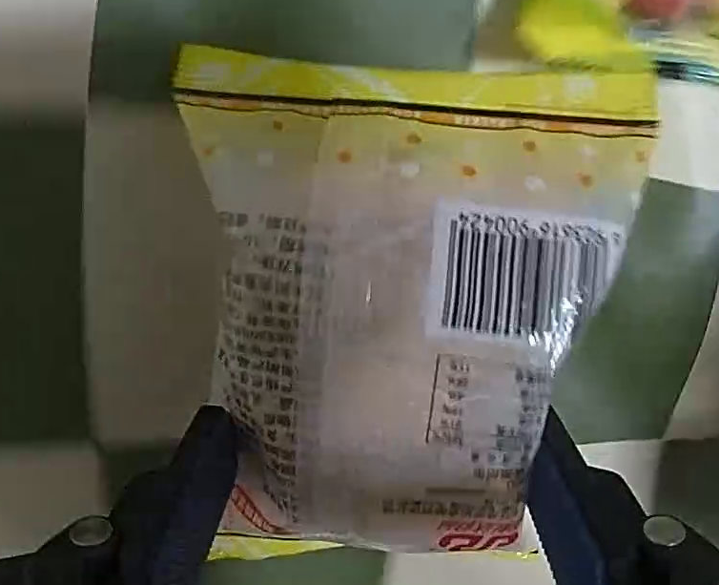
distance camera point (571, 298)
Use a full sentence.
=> The distance between the lens and point (571, 298) is 3.4 inches.
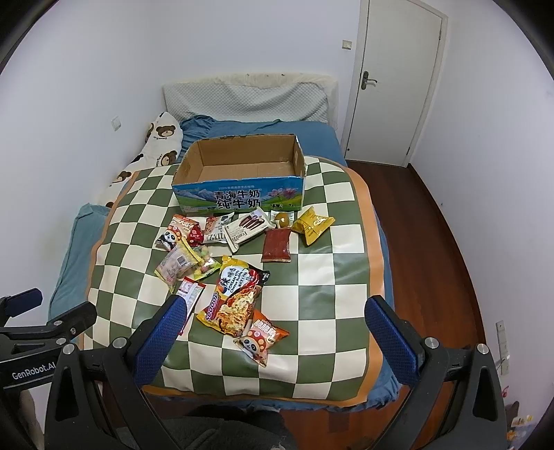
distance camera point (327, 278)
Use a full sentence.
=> The distance between the lens and point (327, 278) is 17.2 inches.
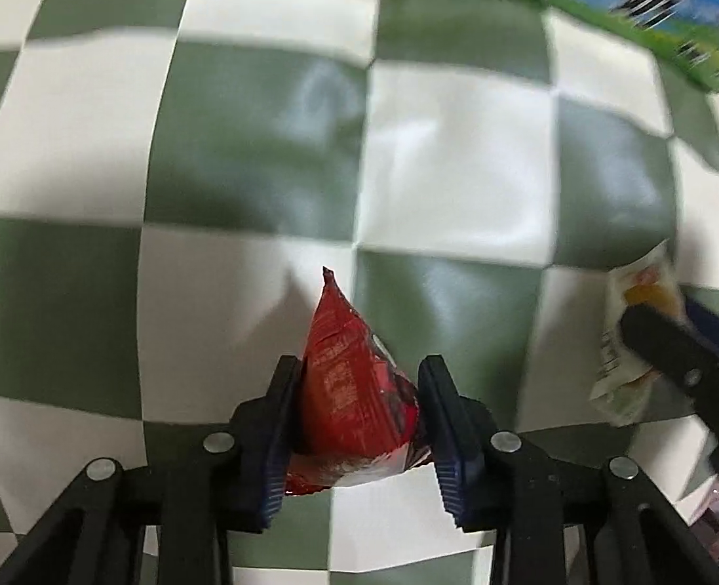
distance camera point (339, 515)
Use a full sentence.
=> The distance between the lens and point (339, 515) is 5.9 inches.
